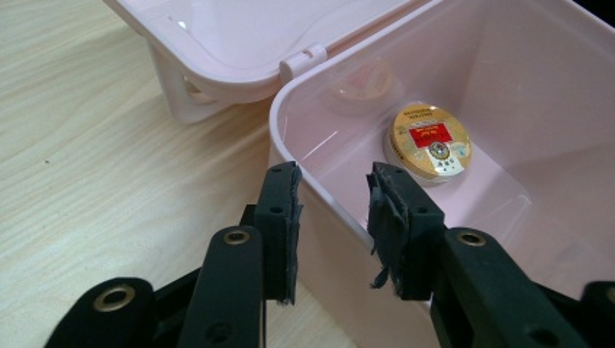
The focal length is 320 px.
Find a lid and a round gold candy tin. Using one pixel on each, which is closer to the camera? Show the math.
Lid: pixel (226, 39), depth ≈ 17.0 cm
Round gold candy tin: pixel (428, 145), depth ≈ 24.4 cm
Comparison: 17.0 < 24.4
Closer to the camera: lid
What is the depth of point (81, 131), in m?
0.23
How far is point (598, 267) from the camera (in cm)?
24.5
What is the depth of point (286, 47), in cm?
17.2
